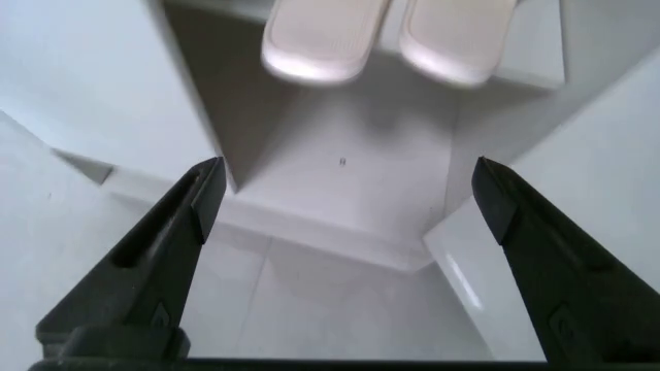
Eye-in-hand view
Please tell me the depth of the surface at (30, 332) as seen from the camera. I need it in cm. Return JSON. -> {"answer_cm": 38.1}
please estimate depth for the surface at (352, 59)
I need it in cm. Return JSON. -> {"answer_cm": 16.0}
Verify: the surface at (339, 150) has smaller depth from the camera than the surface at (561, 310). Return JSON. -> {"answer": false}
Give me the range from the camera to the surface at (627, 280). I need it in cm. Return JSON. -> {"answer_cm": 7.1}
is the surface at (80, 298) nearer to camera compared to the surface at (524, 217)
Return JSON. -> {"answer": true}
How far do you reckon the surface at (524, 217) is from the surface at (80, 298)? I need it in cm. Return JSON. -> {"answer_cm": 10.7}
